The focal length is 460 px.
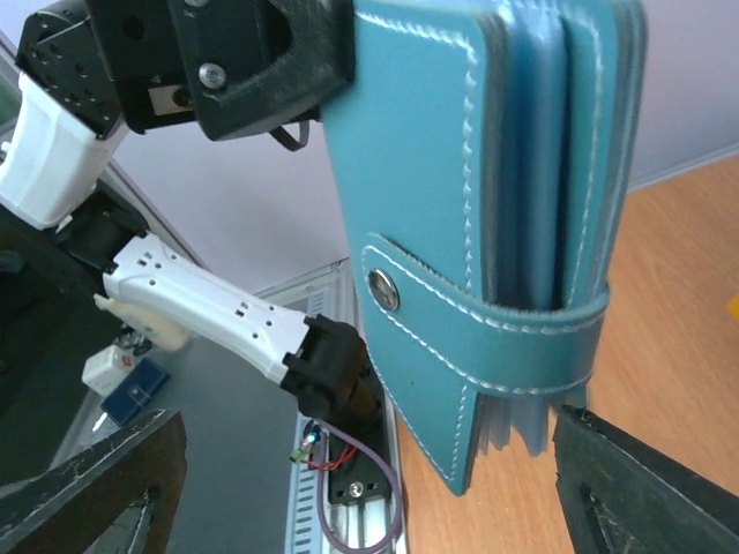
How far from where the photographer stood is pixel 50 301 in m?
3.602

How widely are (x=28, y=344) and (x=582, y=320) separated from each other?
401.2 cm

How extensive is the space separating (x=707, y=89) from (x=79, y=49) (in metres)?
0.732

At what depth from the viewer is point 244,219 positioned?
2.355 feet

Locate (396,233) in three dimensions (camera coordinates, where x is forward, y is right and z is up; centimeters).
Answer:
(9.0, 0.6, 0.8)

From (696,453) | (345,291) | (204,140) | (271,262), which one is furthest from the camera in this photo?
(271,262)

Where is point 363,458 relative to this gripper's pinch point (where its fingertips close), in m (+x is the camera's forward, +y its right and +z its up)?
(0.397, -0.004, -0.167)

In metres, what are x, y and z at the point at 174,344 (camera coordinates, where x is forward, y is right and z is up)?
(0.793, -0.335, -0.124)

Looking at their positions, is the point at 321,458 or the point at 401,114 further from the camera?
the point at 321,458

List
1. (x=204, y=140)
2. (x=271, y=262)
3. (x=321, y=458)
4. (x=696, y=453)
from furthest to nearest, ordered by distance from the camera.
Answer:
(x=271, y=262) → (x=204, y=140) → (x=321, y=458) → (x=696, y=453)

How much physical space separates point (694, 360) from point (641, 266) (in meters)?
0.137

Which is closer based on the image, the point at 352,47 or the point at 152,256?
the point at 352,47

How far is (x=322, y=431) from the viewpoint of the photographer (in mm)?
537

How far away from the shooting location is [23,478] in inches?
84.36

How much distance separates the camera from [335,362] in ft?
1.458

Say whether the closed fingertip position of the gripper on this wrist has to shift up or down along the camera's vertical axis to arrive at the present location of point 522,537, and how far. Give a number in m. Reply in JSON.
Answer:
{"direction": "down", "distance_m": 0.193}

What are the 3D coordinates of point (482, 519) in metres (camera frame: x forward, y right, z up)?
(0.411, 0.106, -0.225)

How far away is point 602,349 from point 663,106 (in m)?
0.380

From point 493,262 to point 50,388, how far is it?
3.247 m

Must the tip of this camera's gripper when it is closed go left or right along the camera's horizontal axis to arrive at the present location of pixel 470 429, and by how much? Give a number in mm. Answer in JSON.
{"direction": "right", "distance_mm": 22}

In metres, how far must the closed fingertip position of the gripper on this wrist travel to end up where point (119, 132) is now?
0.268

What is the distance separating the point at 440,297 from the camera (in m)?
0.082

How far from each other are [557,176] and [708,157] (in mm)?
745

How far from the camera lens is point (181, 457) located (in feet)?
0.305

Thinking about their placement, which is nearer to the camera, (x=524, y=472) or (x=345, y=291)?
(x=524, y=472)

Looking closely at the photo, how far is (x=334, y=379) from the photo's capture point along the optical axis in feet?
1.432

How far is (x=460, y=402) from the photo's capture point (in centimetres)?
9.5
